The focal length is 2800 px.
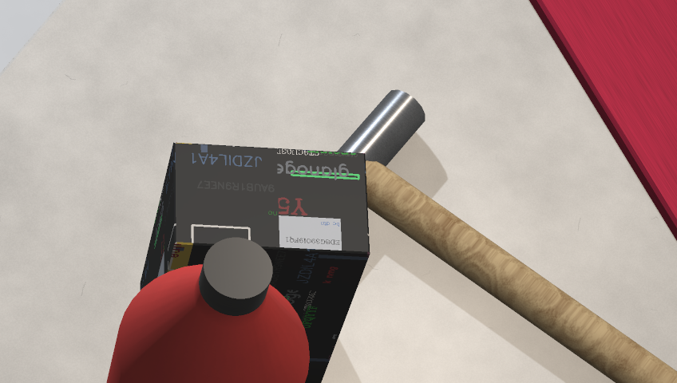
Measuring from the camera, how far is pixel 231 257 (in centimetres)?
120.5

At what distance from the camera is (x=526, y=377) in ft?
5.106

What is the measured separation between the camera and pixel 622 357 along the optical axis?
60.84 inches

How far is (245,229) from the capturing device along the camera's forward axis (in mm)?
1394

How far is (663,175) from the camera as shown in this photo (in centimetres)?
162.5

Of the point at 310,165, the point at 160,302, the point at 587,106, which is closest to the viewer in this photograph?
the point at 160,302

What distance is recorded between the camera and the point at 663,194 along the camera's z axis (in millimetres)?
1618

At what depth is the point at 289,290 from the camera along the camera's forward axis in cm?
143.1

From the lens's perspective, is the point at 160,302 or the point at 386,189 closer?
the point at 160,302

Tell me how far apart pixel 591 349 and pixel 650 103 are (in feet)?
0.579

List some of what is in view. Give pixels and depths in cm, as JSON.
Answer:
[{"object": "hammer", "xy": [486, 254], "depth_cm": 156.2}]

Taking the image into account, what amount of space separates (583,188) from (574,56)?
0.085m

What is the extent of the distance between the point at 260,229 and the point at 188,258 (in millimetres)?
39

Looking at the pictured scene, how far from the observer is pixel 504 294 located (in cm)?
156.1

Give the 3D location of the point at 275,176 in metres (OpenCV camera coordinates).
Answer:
(-0.032, -0.007, 1.413)

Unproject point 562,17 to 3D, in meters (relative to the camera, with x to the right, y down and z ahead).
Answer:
(0.133, -0.104, 1.669)

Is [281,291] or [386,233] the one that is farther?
[386,233]

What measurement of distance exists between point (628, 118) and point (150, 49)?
0.282m
